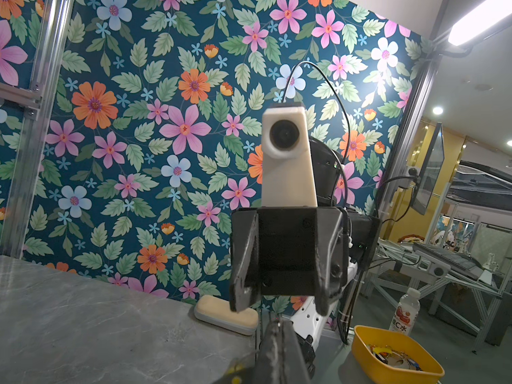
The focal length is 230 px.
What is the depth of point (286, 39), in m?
0.654
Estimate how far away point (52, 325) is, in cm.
46.4
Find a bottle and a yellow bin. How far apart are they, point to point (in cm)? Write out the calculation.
Bottle: pixel (407, 310), depth ≈ 80.3 cm
Yellow bin: pixel (391, 377), depth ≈ 58.4 cm
Gap in the image plane ≈ 17.4 cm
Depth gap = 80.3 - 58.4 = 21.9 cm
Straight-line distance = sqrt(gap in the image plane^2 + depth gap^2) = sqrt(17.4^2 + 21.9^2) = 28.0 cm
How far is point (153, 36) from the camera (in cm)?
62.7
